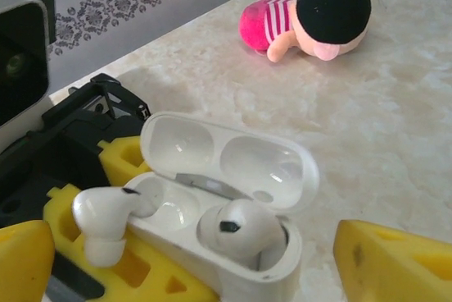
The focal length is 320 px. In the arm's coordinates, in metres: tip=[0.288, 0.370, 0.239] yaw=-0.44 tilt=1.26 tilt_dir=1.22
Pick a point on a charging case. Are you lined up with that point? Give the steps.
Charging case: at (259, 284)
Going straight down, the gripper lands at: (194, 237)
Offset right in the picture ≈ 0.018 m
Offset up in the picture ≈ -0.016 m
Picture right, in the arm's axes = (cos(yaw), sin(yaw)) = (cos(-0.44), sin(-0.44)) = (0.905, -0.426)
Picture up, in the arm's axes = (-sin(yaw), cos(yaw)) = (0.426, 0.905)
Move = offset right · picture right + offset up · picture up = 0.018 · (0.905, -0.426) + (-0.016) · (0.426, 0.905) = (0.009, -0.022) m
Target = tip + move = (0.288, 0.370) + (0.009, -0.022) = (0.297, 0.348) m
Distance to move = √(0.009² + (-0.022)²) = 0.024 m
Lined up (within 0.02 m)? 0.024 ≥ 0.02, so no
